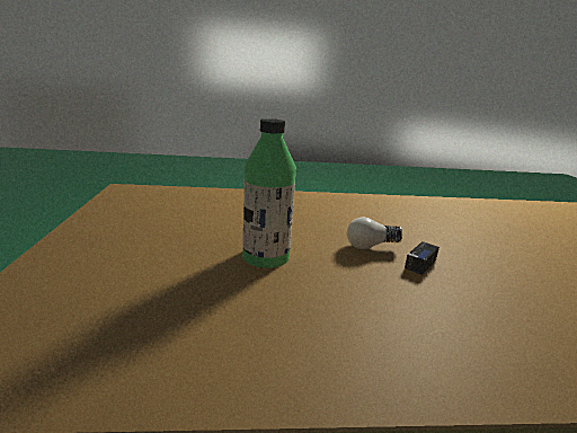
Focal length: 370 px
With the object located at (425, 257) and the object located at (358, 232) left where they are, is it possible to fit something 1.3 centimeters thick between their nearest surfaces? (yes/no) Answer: Yes.
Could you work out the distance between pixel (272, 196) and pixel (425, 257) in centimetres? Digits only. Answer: 22.1
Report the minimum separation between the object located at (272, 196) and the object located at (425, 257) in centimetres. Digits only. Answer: 15.8
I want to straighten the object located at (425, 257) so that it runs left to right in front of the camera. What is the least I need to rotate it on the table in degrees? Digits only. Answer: 52
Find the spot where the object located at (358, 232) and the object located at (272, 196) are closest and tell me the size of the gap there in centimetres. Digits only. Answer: 9.1
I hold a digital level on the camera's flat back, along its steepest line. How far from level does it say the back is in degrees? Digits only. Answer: 68
